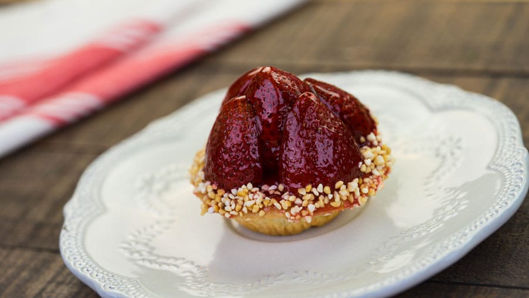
Question: Is it the case that the spot at pixel (130, 170) is closer to the camera than the dessert on plate?
Answer: No

Question: Which is at less depth: the spot at pixel (465, 174) or the spot at pixel (379, 109)? Answer in a sentence.
Answer: The spot at pixel (465, 174) and the spot at pixel (379, 109) differ in depth, and the closer of them is the spot at pixel (465, 174).

Question: Could you estimate how far the pastry crust is from the camera? Answer in a sentence.
Answer: In this image, the depth of the pastry crust is roughly 16.0 inches.

Question: Quick one: depth of the spot at pixel (247, 158)? Answer in a sentence.
Answer: The spot at pixel (247, 158) lies at roughly 15.7 inches from the camera.

Question: Estimate the distance that separates the spot at pixel (379, 109) and the pastry crust at (283, 223). Answer in a sentence.
Answer: The direct distance between the spot at pixel (379, 109) and the pastry crust at (283, 223) works out to 4.2 inches.

Question: The dessert on plate at (288, 154) from the spot at pixel (465, 174), distance? Answer in a sentence.
Answer: The real-world distance between the dessert on plate at (288, 154) and the spot at pixel (465, 174) is approximately 2.9 inches.

